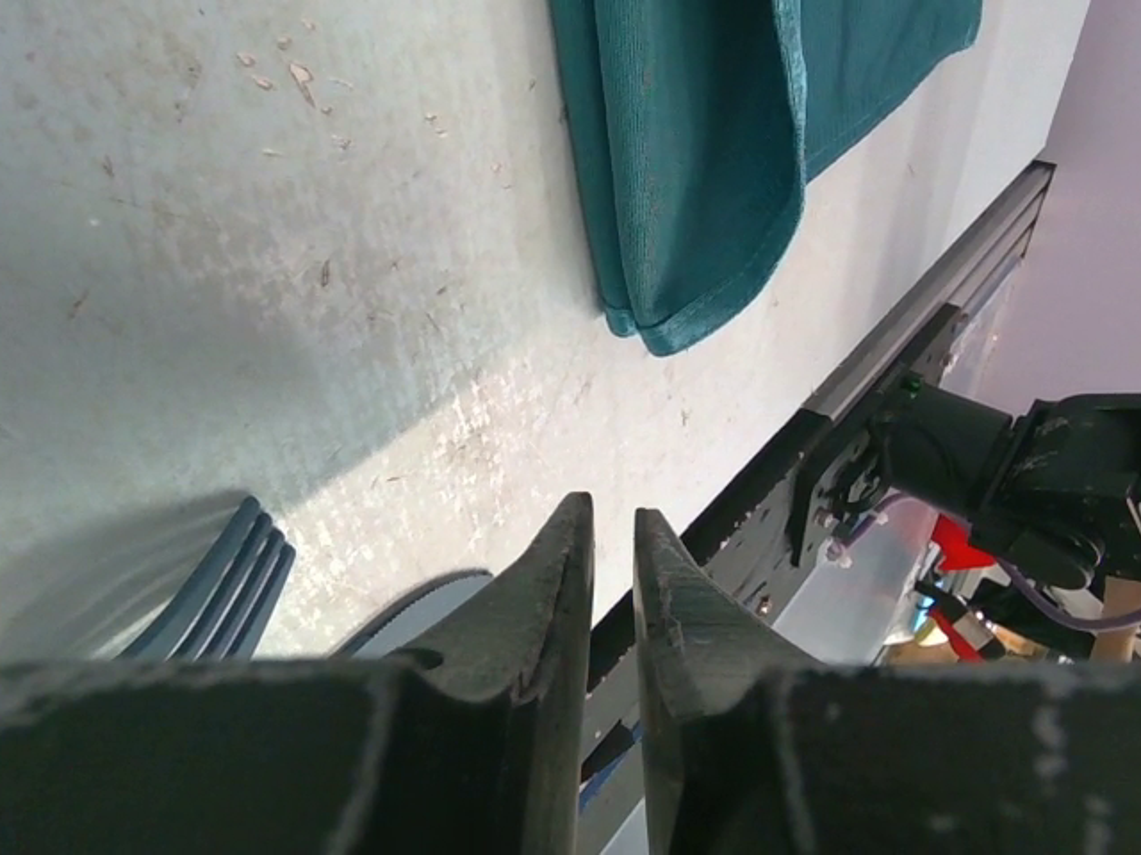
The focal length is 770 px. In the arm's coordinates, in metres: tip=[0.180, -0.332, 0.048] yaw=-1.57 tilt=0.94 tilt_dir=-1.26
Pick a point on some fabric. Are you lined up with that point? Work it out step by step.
Fabric: at (728, 93)
Spot straight below the gripper: (464, 445)
Gap right in the picture: about 0.076 m
Gap up in the picture: about 0.063 m
Picture right, in the arm's axes = (cos(yaw), sin(yaw)) = (cos(-1.57), sin(-1.57)) = (0.001, -1.000)
Picture up, in the arm's axes = (-sin(yaw), cos(yaw)) = (1.000, 0.001)
Move = gap right * picture right + gap up * picture up = 0.076 * (0.001, -1.000) + 0.063 * (1.000, 0.001) = (0.063, -0.076) m
Target = tip + move = (0.180, -0.332) + (0.063, -0.076) = (0.243, -0.408) m
Distance to move = sqrt(0.063^2 + (-0.076)^2) = 0.099 m
Lined up (within 0.02 m)? 0.099 >= 0.02, so no
